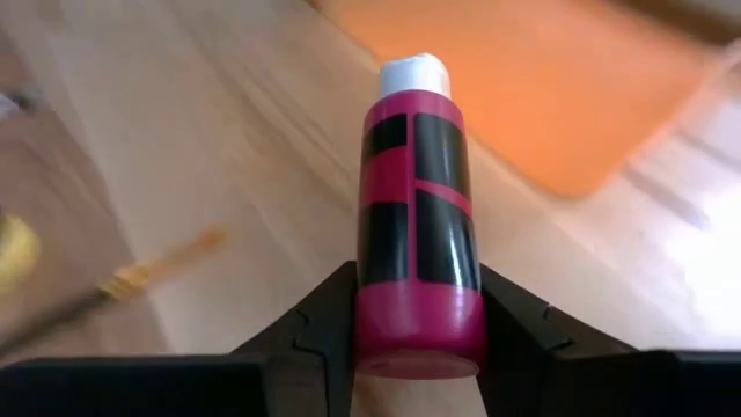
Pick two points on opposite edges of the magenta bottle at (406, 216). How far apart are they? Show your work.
Actual span: about 2.7 cm
Opposite edges: (359, 216), (470, 216)
Apparent span = 470 - 359 = 111 px
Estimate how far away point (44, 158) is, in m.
0.159
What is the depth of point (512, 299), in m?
0.077
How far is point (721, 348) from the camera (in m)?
0.119
